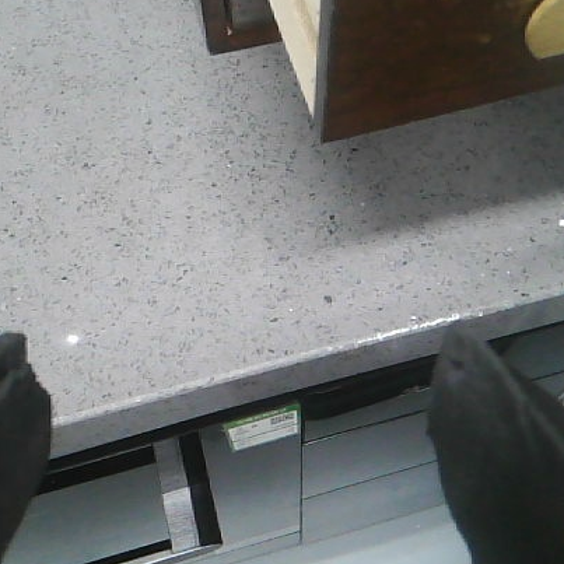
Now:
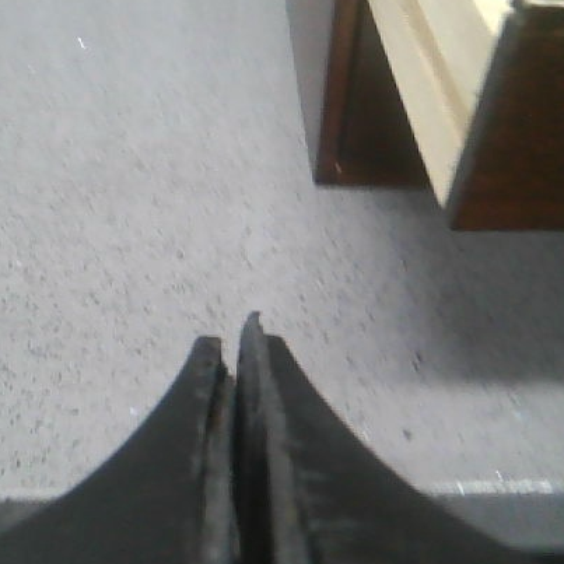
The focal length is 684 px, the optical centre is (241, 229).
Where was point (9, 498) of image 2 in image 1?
hidden
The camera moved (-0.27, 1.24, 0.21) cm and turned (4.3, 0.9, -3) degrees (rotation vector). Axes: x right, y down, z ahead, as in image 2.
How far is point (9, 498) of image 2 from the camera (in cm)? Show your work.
Same point in image 1: hidden, so can't triangulate
Estimated depth ≈ 25.8 cm
